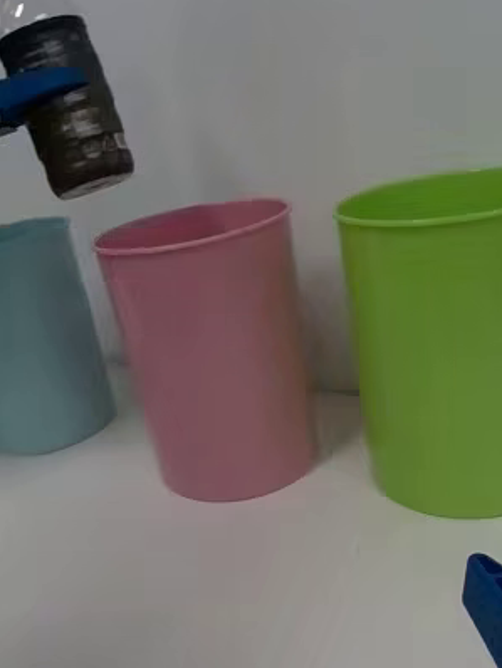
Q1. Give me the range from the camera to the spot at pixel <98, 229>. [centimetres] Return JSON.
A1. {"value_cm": 78.2}

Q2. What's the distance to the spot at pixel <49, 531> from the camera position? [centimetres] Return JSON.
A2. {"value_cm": 51.8}

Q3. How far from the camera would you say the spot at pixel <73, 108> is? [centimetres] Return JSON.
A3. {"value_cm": 40.3}

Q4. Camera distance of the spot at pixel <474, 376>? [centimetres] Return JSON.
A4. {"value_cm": 40.8}

